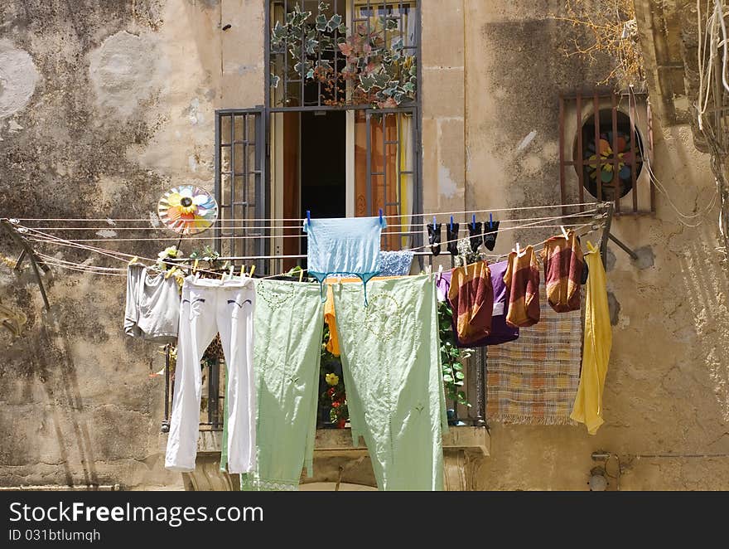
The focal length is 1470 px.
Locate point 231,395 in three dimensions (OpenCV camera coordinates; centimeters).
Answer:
(-86, 78, 948)

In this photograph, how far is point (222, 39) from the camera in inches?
432

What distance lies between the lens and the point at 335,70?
10.7m

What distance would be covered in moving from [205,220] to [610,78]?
3.05 m

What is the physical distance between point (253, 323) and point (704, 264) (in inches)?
124

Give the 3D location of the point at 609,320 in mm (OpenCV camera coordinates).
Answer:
(1615, 303, 9711)

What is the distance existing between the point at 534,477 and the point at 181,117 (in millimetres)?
3689

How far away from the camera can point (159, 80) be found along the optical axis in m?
11.0

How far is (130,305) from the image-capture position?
9672mm

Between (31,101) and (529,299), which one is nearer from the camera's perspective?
(529,299)

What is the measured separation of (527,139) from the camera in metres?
10.5

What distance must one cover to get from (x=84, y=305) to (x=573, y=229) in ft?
11.7

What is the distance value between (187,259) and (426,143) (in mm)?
1949

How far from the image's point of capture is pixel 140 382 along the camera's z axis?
34.6 feet

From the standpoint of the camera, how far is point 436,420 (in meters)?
9.37

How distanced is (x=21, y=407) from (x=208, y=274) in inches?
71.7

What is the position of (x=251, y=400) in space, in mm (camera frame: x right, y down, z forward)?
(-727, 807, 9461)

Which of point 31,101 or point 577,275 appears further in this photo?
point 31,101

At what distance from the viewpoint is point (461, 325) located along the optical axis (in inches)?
375

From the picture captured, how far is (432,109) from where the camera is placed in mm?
10633
